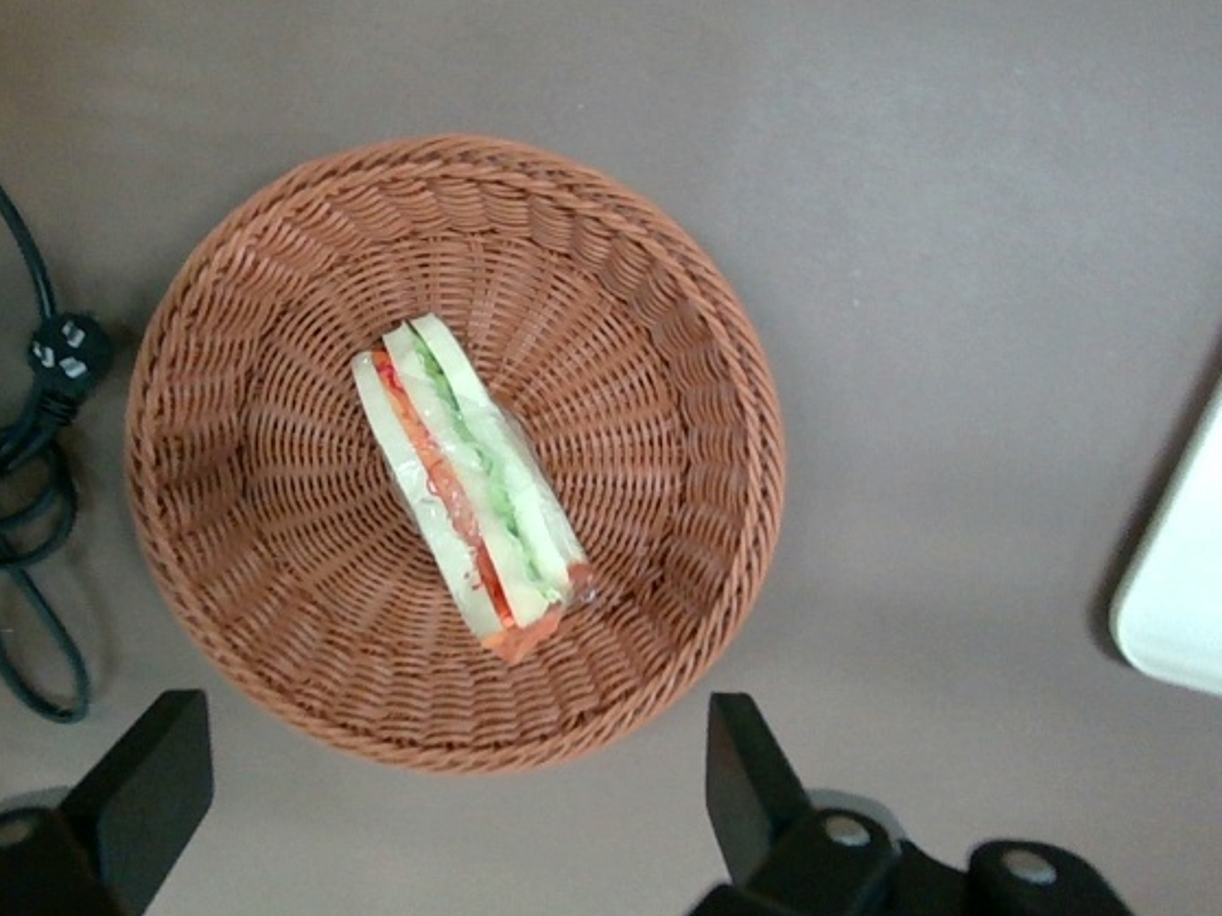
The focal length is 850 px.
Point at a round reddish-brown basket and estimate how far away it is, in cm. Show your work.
Location: (259, 333)
Edge pixels: (127, 455), (783, 455)
Size in pixels = 783 - 127 = 656 px
True size ~ 28.9 cm
Distance = focal length * true size / size in pixels = 850 * 28.9 / 656 = 37.4 cm
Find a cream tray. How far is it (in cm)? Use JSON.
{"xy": [1179, 589], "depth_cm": 42.7}
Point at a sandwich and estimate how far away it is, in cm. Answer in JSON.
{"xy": [468, 488], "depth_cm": 33.7}
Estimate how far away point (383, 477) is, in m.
0.415
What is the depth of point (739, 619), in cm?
38.2
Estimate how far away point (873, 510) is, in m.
0.427
